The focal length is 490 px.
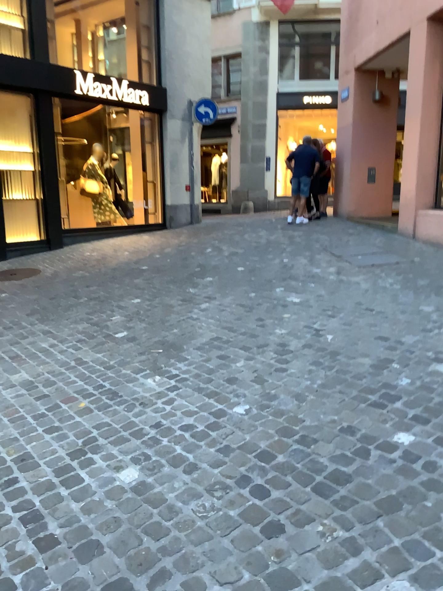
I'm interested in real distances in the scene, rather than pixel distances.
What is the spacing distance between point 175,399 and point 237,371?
1.64 feet

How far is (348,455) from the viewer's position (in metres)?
2.16

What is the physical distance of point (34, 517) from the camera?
1921 millimetres

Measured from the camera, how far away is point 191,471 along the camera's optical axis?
2143 mm

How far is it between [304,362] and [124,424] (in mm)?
1244

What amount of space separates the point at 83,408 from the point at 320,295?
105 inches

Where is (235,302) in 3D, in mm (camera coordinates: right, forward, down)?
(145, 4812, 131)

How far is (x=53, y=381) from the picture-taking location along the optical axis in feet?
10.8

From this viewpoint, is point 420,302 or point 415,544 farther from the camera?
point 420,302

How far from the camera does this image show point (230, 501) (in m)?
1.92

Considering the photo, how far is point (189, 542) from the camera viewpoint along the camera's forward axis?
1723 mm

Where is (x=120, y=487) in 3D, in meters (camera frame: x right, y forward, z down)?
(-0.42, 2.07, 0.83)

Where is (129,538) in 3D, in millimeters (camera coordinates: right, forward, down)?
(-330, 1773, 898)

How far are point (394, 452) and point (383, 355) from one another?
3.69ft

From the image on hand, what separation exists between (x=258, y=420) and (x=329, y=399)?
0.43 metres

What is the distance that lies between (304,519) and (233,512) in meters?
0.27

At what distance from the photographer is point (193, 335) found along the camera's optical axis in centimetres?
397

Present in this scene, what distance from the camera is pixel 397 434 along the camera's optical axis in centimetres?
229

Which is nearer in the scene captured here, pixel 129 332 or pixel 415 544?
pixel 415 544

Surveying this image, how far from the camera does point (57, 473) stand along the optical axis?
220cm
